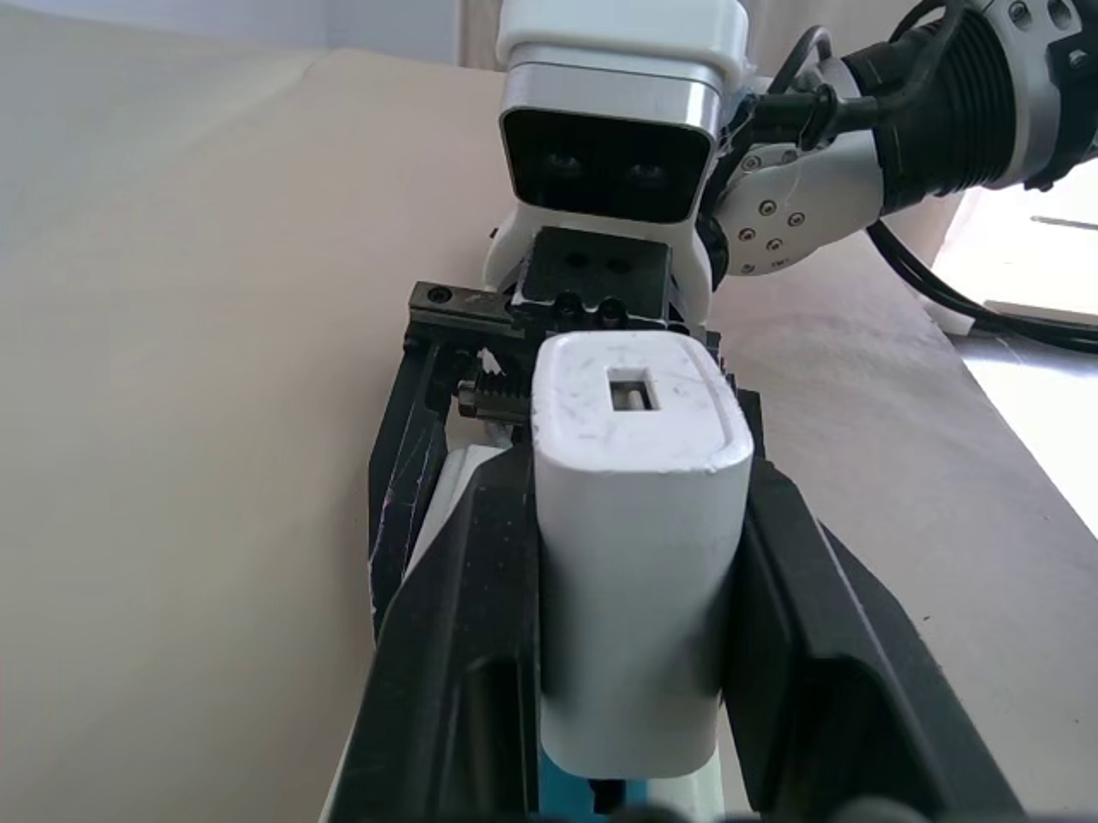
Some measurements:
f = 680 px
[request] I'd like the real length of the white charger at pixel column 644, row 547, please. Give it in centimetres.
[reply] around 5.4 cm
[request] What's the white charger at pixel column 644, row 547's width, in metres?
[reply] Probably around 0.020 m.
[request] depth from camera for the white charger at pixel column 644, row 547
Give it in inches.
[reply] Approximately 2.6 in.
